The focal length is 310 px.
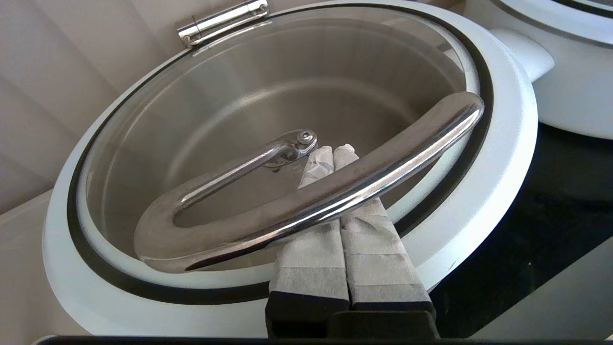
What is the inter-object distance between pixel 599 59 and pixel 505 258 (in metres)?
0.192

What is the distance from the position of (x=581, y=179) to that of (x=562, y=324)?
0.505 ft

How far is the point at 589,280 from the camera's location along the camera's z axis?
27.2 cm

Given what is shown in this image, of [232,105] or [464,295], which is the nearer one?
[464,295]

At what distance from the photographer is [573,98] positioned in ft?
1.016

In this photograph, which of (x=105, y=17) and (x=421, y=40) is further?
(x=105, y=17)

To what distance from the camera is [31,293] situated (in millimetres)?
350

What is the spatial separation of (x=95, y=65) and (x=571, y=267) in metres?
0.544

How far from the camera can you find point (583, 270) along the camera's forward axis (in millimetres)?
278

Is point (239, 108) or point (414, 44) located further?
point (239, 108)

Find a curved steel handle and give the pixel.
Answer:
(335, 191)

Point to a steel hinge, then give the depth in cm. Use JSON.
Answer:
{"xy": [222, 22], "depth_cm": 37.7}

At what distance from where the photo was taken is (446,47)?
23.3 centimetres

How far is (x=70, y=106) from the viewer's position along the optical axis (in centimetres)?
38.3

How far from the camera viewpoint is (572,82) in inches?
11.76

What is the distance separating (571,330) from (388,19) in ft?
1.007

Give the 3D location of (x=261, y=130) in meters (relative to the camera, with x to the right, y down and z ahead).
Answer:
(-0.056, -0.057, 0.380)

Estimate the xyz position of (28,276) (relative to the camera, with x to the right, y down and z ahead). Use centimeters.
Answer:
(-32.9, 11.7, 36.3)

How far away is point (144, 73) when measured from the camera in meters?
0.403
